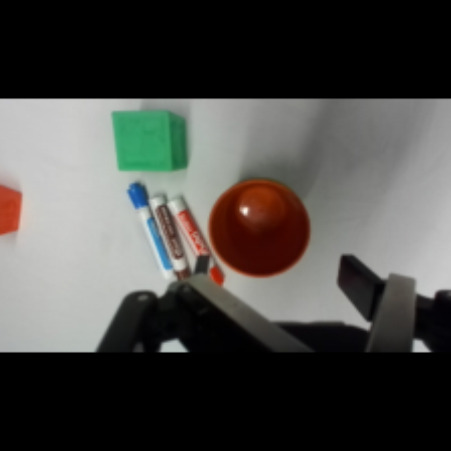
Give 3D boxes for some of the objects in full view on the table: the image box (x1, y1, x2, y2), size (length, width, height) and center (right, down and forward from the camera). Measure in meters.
1. green block: [113, 111, 187, 171]; [0.059, 0.053, 0.053]; [-0.073, -0.086, 0.257] m
2. orange bowl: [209, 179, 310, 278]; [0.085, 0.075, 0.089]; [0.034, -0.004, 0.245] m

